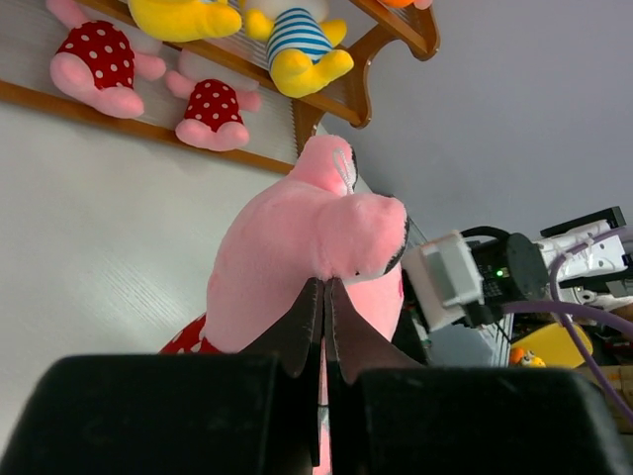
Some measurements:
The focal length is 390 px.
Can you tell if the spot at pixel (x=25, y=118) is more than 700 mm away from the camera?
Answer:
Nope
Can you tell if the spot at pixel (x=488, y=224) is more than 340 mm away from the camera?
Answer:
Yep
Can you tell if the spot at pixel (x=571, y=236) is more than 190 mm away from the camera?
Answer:
Yep
